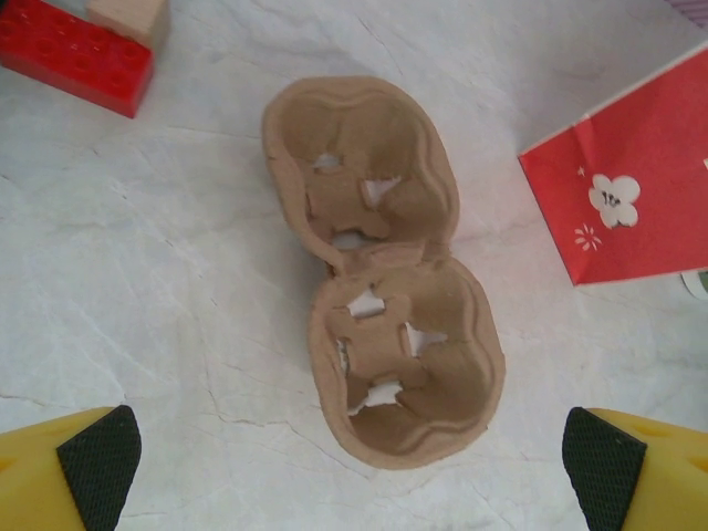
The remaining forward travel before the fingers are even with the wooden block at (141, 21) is 17.5 cm.
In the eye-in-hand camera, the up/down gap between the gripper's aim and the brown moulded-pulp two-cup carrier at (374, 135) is 2.9 cm up.
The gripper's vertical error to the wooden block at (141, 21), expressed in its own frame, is 8.8 cm up.
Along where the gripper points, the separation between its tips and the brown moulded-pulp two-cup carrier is 20.2 cm.
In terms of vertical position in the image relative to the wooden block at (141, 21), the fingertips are further down.
